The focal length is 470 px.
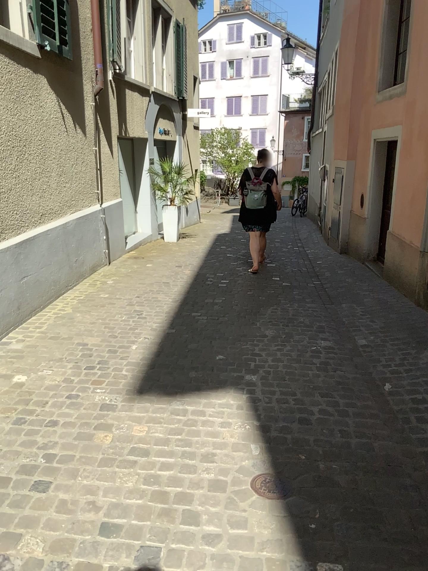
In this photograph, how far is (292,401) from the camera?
2.80 metres

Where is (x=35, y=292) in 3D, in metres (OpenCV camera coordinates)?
(-1.61, 0.08, 4.27)

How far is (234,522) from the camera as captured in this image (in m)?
1.85

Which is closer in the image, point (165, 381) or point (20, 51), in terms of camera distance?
point (165, 381)

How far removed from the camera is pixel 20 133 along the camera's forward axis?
405 centimetres

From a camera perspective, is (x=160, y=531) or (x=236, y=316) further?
(x=236, y=316)

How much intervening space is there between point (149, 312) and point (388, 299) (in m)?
2.39

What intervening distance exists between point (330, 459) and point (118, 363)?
1.60 m

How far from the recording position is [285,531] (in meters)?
1.81

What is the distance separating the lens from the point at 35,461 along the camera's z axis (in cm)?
217

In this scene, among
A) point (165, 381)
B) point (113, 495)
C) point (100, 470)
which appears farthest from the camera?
point (165, 381)

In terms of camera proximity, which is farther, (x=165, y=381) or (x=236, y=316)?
(x=236, y=316)

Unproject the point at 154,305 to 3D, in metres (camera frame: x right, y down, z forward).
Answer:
(-0.59, 0.21, 4.61)

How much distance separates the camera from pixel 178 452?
227 cm

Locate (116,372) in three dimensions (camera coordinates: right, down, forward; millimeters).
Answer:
(-650, 582, 3121)

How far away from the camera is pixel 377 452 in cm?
232

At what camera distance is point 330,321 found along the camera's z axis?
427 centimetres

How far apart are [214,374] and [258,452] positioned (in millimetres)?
896

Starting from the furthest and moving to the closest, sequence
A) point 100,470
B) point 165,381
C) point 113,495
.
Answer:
point 165,381
point 100,470
point 113,495

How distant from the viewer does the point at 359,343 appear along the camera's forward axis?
12.2ft

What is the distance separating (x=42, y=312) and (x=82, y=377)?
1.45 metres

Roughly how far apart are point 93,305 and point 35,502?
8.87ft

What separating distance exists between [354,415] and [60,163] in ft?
12.8
